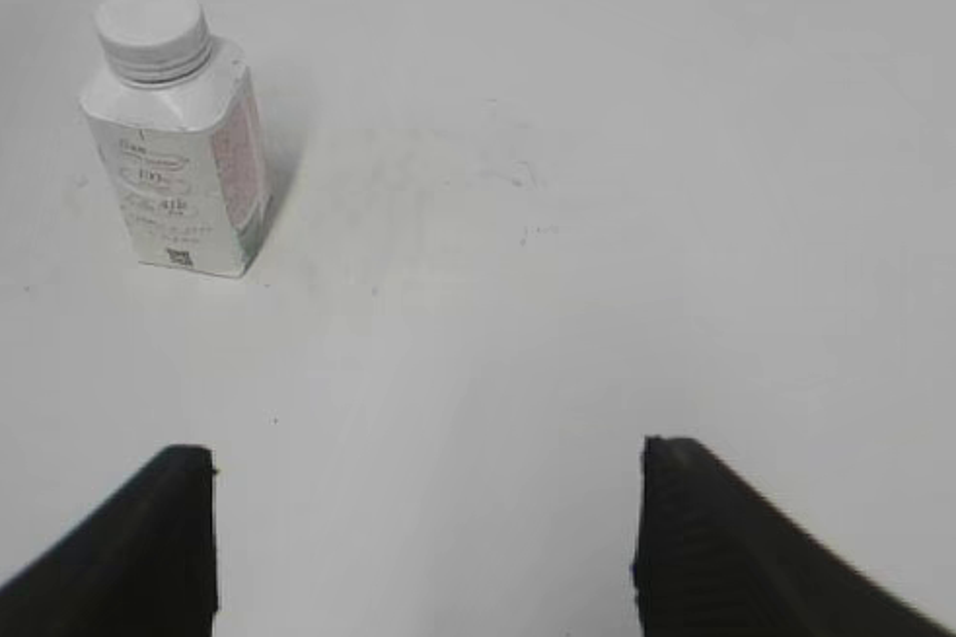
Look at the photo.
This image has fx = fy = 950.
Question: Which side of the fingers is the white ribbed cap @ <150, 26> on, and how far over? Reply in plain English.
Answer: Roughly 97 mm to the left for the white ribbed cap @ <150, 26>.

Question: To aim the TCP right at the white ribbed cap @ <150, 26>, is that up or down in the image? Reply in plain English.
Answer: Move up in the image.

Question: For alignment with the bottle @ <168, 104>, what lateral step should the arm take? Reply in plain English.
Answer: From here, 93 mm to the left.

Question: How much farther forward along the approach axis is the bottle @ <168, 104> than the fingertips? Reply in plain English.
Answer: Approximately 264 mm.

